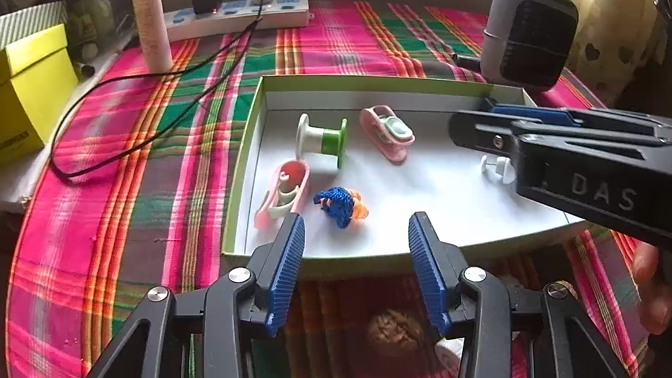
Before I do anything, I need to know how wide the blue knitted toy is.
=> Approximately 2.3 centimeters
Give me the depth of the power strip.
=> Approximately 34.9 centimeters
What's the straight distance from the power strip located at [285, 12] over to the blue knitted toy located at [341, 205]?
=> Approximately 30.0 centimeters
